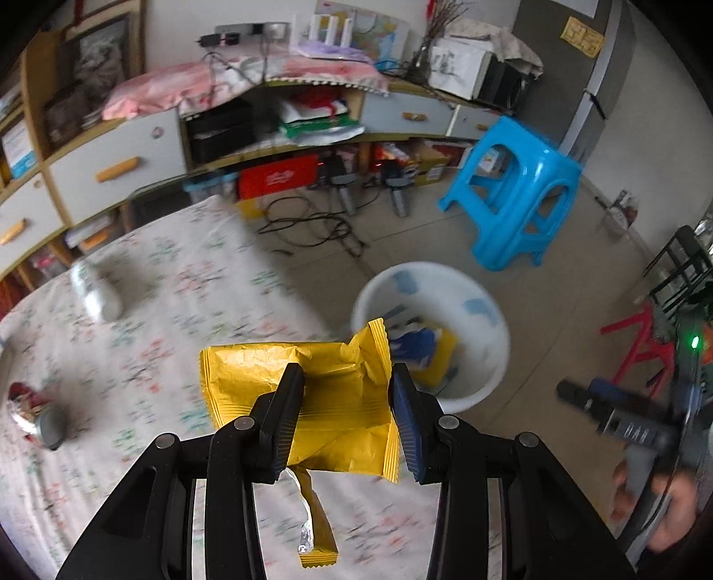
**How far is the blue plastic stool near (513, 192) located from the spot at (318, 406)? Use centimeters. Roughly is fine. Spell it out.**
eighty-eight centimetres

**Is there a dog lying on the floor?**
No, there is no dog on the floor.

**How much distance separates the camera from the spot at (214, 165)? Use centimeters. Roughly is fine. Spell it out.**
sixty centimetres

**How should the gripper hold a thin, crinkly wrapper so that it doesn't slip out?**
It should pinch the wrapper firmly between both fingers and keep it closed until it is over the place where it will be dropped.

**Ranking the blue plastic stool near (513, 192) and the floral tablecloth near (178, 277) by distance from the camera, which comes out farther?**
the blue plastic stool

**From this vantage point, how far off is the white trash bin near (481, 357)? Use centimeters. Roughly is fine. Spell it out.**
thirty-three centimetres

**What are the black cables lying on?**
The black cables are lying on the tiled floor.

